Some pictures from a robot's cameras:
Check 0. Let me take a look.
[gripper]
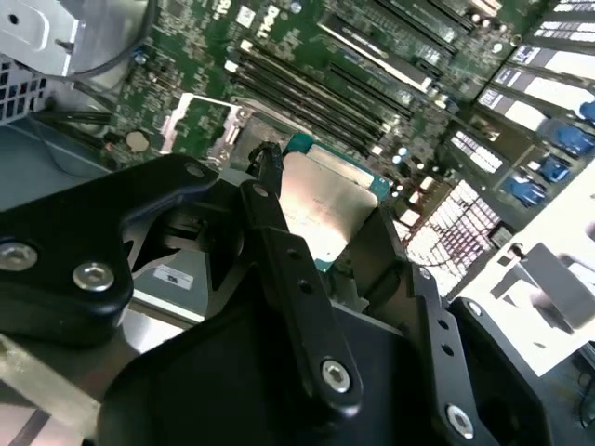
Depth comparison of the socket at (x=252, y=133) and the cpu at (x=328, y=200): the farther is the socket.
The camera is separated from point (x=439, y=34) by 307 mm.
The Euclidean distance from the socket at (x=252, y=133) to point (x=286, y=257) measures 281 mm.
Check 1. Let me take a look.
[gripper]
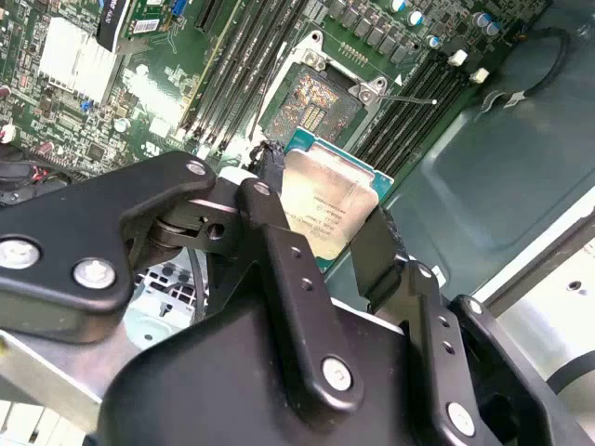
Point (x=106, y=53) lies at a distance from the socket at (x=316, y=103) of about 141 mm.
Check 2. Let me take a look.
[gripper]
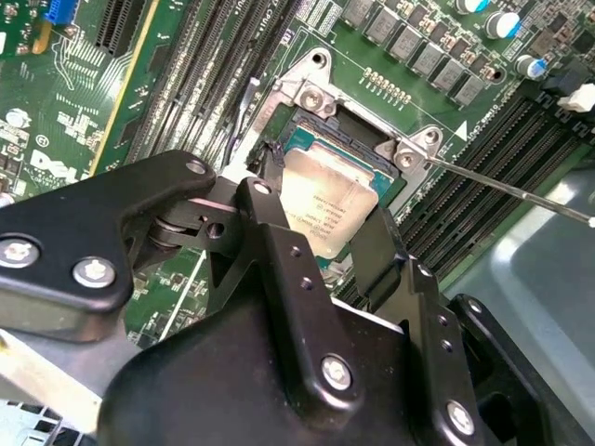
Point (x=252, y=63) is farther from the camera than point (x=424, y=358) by 58 mm.
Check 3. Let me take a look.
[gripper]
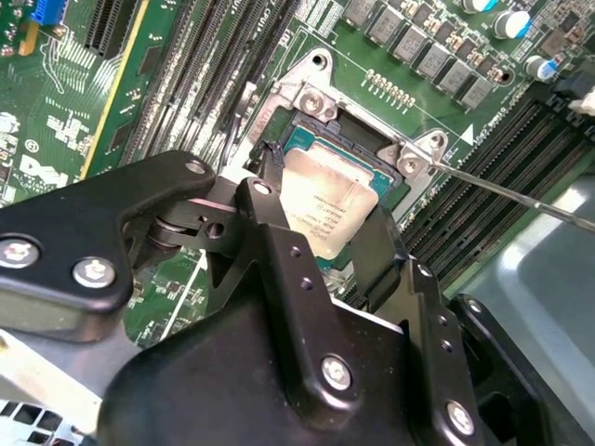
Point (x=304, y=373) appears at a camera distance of 60 mm.
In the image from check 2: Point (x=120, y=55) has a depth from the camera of 136 mm.
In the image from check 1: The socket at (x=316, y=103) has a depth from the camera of 256 mm.
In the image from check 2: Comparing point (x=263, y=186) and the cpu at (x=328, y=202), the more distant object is the cpu at (x=328, y=202).
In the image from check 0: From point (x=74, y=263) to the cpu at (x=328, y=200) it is 108 mm.
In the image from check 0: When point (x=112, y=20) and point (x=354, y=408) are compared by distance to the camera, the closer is point (x=354, y=408).
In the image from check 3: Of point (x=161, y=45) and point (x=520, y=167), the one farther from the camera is point (x=520, y=167).
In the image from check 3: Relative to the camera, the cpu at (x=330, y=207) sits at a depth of 153 mm.
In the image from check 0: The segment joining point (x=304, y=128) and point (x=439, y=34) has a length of 139 mm.
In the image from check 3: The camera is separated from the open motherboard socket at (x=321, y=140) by 142 mm.
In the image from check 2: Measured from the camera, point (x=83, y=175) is 163 mm away.
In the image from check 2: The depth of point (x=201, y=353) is 62 mm.
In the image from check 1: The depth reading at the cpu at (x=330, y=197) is 152 mm.
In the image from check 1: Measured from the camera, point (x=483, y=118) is 253 mm away.
